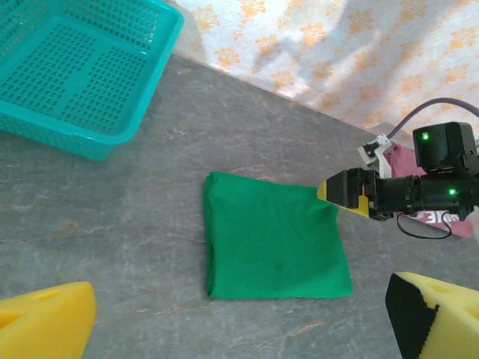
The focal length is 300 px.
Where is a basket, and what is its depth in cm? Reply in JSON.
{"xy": [84, 61], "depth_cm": 52.6}
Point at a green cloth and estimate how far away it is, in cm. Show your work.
Position in the image: (275, 247)
Opposite edges: (276, 184), (278, 298)
Apparent span = sqrt((278 - 276)^2 + (298 - 184)^2) = 114 px
True span ≈ 20.2 cm
Depth = focal length * true span / apparent span = 300 * 20.2 / 114 = 53.2 cm
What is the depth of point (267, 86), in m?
0.719
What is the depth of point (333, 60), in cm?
66.0
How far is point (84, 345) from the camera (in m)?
0.089
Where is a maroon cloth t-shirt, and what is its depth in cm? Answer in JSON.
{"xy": [401, 158], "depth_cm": 73.4}
